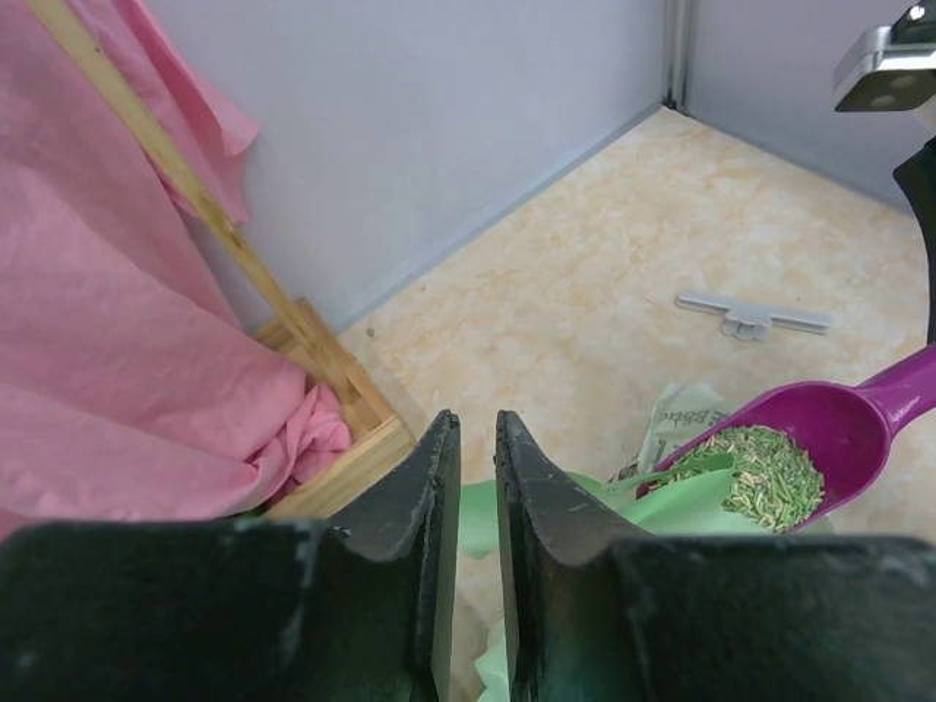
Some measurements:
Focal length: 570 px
To put the scoop handle at 901,391 at the image centre by sliding the object itself, should it move left or right?

left

If the camera image were mistakenly flipped horizontally, would the scoop handle at 901,391 appear to the right or left of the gripper?

left

